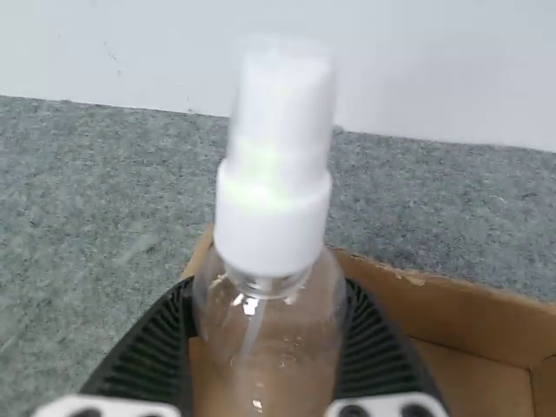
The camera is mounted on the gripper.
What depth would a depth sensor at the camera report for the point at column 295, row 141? 6.5 cm
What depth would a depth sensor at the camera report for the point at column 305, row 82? 6.1 cm
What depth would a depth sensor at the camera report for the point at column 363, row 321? 10.3 cm
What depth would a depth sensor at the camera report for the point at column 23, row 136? 27.6 cm
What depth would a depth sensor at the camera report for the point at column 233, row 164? 7.1 cm
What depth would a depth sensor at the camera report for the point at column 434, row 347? 18.9 cm
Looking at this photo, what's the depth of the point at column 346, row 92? 26.6 cm
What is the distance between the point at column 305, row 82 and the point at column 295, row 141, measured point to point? 1.0 cm
